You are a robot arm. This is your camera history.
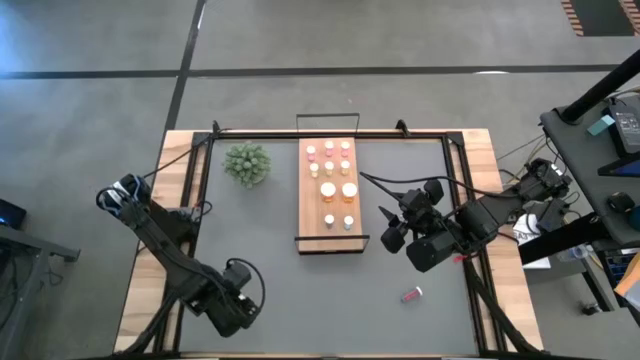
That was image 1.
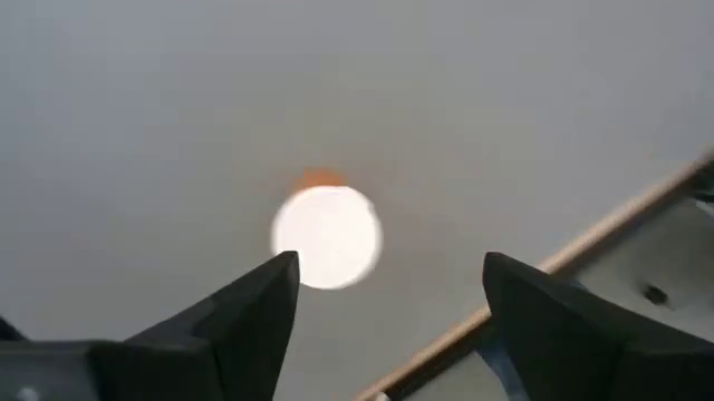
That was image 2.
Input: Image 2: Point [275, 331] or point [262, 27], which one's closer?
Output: Point [275, 331]
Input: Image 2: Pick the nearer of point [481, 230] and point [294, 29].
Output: Point [294, 29]
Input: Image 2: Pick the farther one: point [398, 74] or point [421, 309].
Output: Point [421, 309]
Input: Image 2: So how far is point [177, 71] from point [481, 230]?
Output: 19.1 cm
